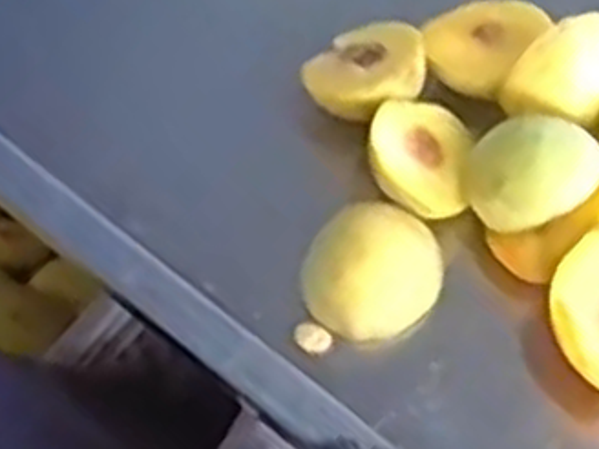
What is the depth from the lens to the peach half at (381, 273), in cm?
56.3
